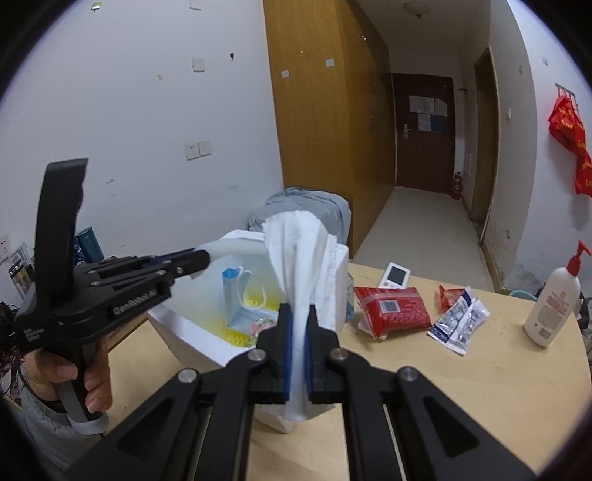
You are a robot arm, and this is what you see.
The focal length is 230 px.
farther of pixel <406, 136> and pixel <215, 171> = Pixel <406, 136>
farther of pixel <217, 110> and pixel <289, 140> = Pixel <289, 140>
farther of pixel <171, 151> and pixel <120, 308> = Pixel <171, 151>
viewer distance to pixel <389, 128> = 265 cm
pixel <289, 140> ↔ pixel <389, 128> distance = 192 cm
